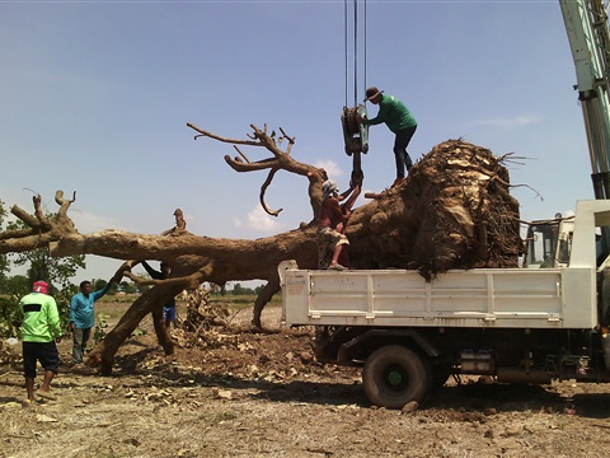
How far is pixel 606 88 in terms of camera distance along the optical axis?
11123 millimetres

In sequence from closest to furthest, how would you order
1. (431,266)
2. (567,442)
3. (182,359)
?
(567,442)
(431,266)
(182,359)

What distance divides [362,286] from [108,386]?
4788mm

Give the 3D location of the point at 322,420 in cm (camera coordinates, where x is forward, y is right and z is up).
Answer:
(726, 21, -237)

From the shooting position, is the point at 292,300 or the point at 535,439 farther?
the point at 292,300

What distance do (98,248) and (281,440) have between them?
5.69m

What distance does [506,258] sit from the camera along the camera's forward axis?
7.98m

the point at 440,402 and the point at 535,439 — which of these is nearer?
the point at 535,439

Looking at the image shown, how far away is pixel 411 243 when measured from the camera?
9.09 metres

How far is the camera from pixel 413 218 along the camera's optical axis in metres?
8.81

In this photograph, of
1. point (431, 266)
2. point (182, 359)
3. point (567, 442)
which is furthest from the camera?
point (182, 359)

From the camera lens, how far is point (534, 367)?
7456mm

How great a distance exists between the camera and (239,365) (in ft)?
37.6

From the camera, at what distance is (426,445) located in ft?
19.9

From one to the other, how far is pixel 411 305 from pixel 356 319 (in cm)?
78

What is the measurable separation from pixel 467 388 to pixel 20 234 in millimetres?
7951

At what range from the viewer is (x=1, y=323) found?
1417cm

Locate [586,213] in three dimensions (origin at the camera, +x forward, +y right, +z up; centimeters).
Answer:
(731, 357, 20)

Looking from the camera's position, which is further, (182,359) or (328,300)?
(182,359)

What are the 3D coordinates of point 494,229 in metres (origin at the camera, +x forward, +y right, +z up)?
(7.86, 2.58, -0.01)

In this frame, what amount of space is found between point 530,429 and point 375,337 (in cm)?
233

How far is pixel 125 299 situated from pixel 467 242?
59.3 meters

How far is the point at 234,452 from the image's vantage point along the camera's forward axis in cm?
606
